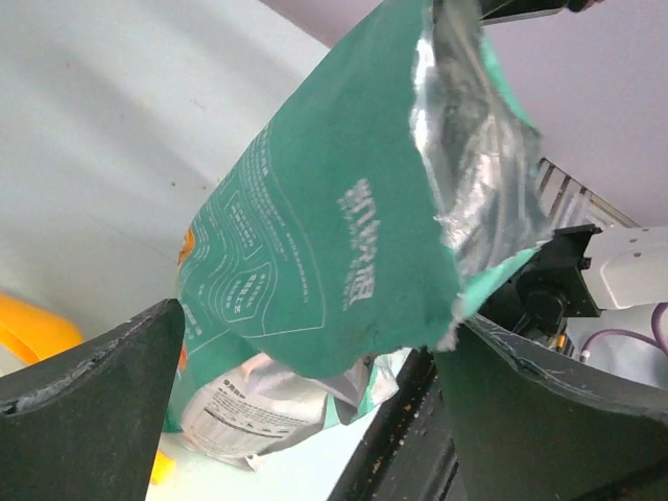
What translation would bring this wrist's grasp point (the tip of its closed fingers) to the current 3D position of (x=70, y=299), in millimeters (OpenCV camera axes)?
(-240, 27, 261)

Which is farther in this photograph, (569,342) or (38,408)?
(569,342)

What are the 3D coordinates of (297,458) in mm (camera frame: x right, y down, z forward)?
(-34, 192, 412)

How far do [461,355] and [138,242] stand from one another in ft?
1.364

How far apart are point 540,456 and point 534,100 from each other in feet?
2.288

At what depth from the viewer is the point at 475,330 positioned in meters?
0.114

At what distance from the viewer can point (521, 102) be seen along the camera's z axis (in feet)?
2.256

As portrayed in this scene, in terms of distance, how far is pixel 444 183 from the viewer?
83mm

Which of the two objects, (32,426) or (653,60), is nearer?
(32,426)

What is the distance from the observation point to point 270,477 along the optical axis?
15.60 inches

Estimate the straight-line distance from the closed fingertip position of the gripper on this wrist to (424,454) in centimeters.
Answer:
36.0

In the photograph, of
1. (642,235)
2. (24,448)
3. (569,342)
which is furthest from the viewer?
(569,342)

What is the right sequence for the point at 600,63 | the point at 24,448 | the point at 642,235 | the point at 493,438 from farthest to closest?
1. the point at 600,63
2. the point at 642,235
3. the point at 493,438
4. the point at 24,448

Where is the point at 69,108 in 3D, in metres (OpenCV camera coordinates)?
(-0.311, -0.168, 0.509)

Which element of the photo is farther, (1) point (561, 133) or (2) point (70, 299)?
(1) point (561, 133)

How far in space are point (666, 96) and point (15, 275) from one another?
77.7cm

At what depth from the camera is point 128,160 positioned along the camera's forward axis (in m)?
0.500

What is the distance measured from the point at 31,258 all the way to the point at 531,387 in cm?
46.9

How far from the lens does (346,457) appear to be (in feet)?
1.403

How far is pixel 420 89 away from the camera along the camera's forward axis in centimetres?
8.4

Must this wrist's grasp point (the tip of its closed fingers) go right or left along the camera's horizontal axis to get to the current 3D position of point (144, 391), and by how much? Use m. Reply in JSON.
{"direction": "left", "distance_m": 0.039}

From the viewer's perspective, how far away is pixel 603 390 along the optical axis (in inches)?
2.98

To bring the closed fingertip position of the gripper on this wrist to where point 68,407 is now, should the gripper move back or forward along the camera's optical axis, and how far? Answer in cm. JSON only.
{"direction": "back", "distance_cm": 7.3}

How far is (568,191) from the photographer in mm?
708

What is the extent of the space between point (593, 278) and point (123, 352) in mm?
412

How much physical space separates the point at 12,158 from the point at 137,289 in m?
0.204

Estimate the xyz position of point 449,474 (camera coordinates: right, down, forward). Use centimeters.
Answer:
(11.3, 22.0, 44.6)
